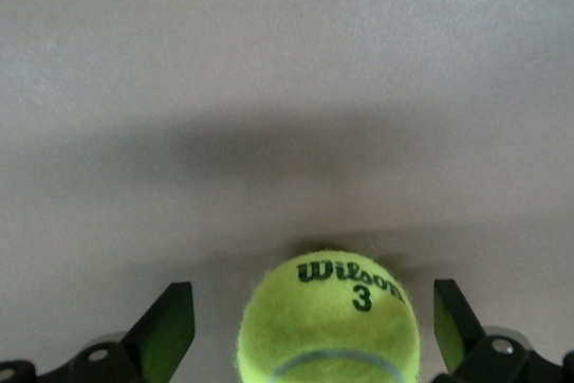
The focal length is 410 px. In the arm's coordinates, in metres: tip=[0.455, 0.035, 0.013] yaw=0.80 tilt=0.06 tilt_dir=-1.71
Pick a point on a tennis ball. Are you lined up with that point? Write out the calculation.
Tennis ball: at (331, 327)
Spot straight below the gripper: (313, 288)
Gap right in the image ≈ 0.009 m
Gap up in the image ≈ 0.002 m
Image right, in the arm's axes = (cos(yaw), sin(yaw)) = (cos(0.80), sin(0.80)) = (0.697, 0.717)
Image up, in the arm's axes = (-sin(yaw), cos(yaw)) = (-0.717, 0.697)
Move = gap right × image right + gap up × image up = 0.009 × (0.697, 0.717) + 0.002 × (-0.717, 0.697) = (0.005, 0.008) m
New position = tip + move = (0.455, 0.035) + (0.005, 0.008) = (0.460, 0.043) m
Length of the move = √(0.005² + 0.008²) = 0.009 m
Lined up (within 0.02 m)? 0.009 < 0.02, so yes
